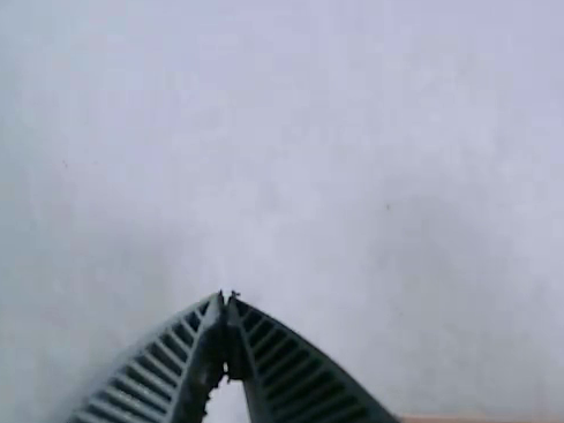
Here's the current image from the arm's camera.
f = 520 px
In this image, the depth of pixel [385, 5] is roughly 7.2 in.
Pixel [196, 254] sits 6.2 in from the camera.
In camera coordinates, pixel [163, 251] has a depth of 6.2 in.
Along the camera's viewing axis, pixel [355, 54] is 7.0 in out.
In the real scene, pixel [385, 5] and pixel [355, 54] are separated by 0.9 in, point to point.
